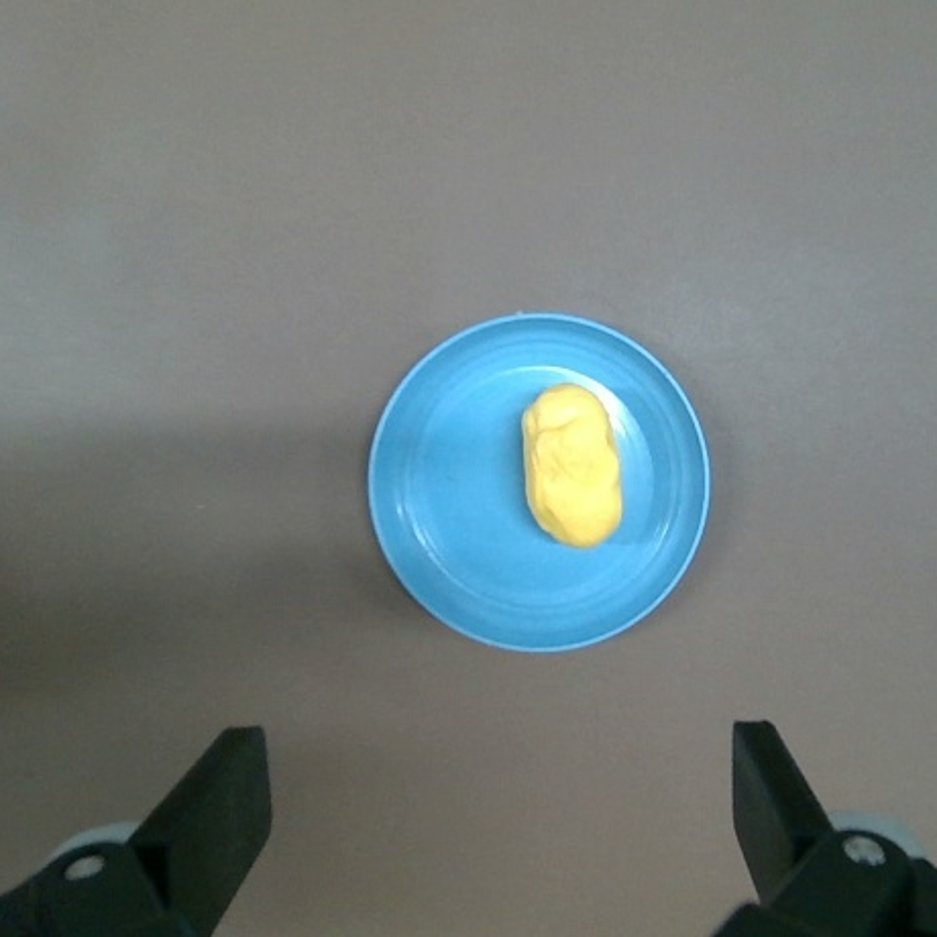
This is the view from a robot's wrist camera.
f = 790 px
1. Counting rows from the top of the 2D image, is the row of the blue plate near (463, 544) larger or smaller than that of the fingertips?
The row number is smaller for the blue plate near (463, 544).
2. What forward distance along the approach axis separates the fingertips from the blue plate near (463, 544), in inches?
I'd say 12.2 inches.
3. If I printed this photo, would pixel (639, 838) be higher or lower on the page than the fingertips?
Pixel (639, 838) is lower in the photo.
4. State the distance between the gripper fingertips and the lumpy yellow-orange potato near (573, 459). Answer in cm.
Distance is 26.7 centimeters.
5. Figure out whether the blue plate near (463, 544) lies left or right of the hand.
Left, that's it.
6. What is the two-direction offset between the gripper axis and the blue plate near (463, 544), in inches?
It's 1.6 inches left and 1.3 inches down.
